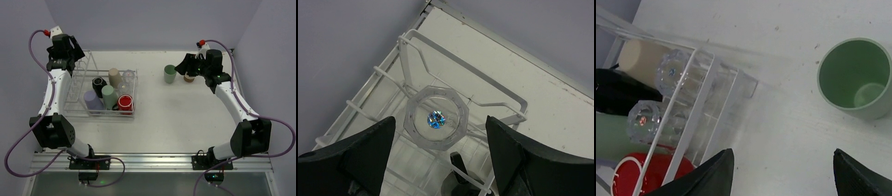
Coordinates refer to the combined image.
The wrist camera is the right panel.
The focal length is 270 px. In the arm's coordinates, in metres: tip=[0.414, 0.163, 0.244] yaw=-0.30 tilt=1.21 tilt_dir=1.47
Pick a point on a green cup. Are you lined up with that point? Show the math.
Green cup: pixel (856, 77)
Going straight down, the gripper lands at: (869, 173)
Error right in the picture ~ 0.002 m
Error up in the picture ~ 0.120 m
Picture right, in the arm's axes = (cos(yaw), sin(yaw)) = (cos(-0.30), sin(-0.30)) = (0.955, -0.296)
Picture up, in the arm's axes = (-sin(yaw), cos(yaw)) = (0.296, 0.955)
Move = error right * picture right + error up * picture up = 0.002 * (0.955, -0.296) + 0.120 * (0.296, 0.955) = (0.037, 0.114) m
Target = tip + move = (0.414, 0.163) + (0.037, 0.114) = (0.451, 0.277) m
Length of the move = sqrt(0.037**2 + 0.114**2) = 0.120 m
Lined up (within 0.02 m)? 0.120 >= 0.02, so no
